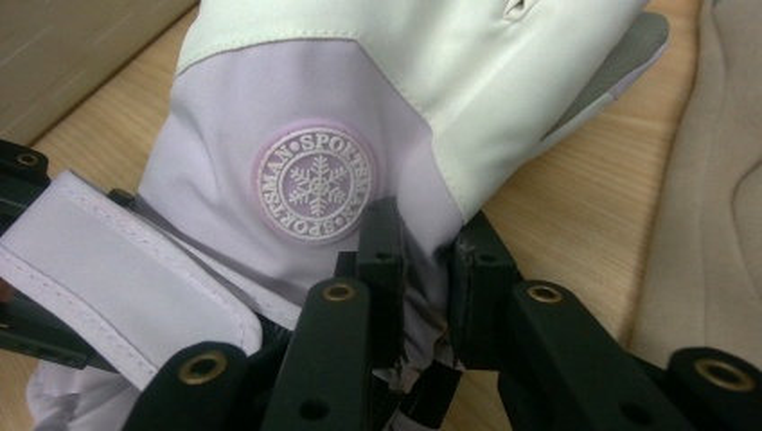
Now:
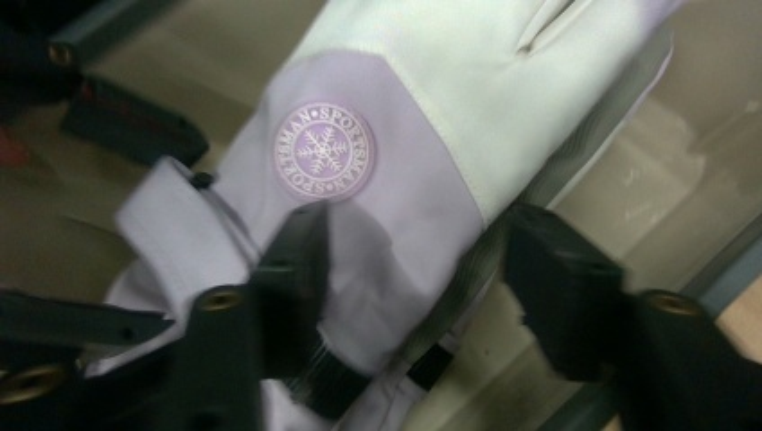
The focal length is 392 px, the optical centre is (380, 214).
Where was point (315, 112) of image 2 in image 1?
moved
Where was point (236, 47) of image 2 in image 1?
out of view
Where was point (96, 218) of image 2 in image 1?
out of view
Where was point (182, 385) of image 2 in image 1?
on the gripper
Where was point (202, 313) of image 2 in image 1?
on the gripper
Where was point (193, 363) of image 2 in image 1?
on the gripper
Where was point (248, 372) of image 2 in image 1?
on the gripper
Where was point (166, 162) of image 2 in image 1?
moved
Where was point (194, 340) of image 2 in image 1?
on the gripper
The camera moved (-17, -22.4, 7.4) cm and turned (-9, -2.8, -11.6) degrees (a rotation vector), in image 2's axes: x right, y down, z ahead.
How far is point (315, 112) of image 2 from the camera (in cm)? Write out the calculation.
Same point in image 1: it moved, so can't triangulate
Depth by eye ≈ 11.5 cm
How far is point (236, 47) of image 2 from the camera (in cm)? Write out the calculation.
Same point in image 1: out of view, so can't triangulate
Depth by eye ≈ 17.7 cm
